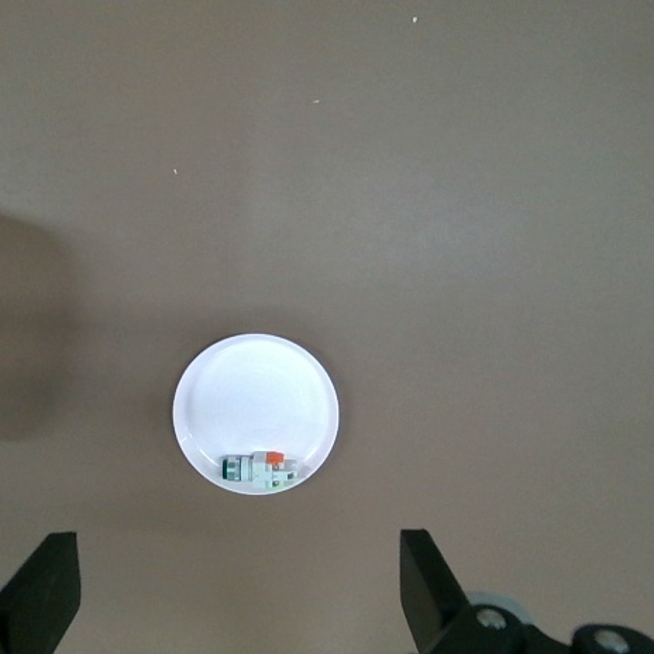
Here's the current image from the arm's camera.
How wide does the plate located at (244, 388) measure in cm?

18.6 cm

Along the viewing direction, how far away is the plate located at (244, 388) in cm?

61.9 cm

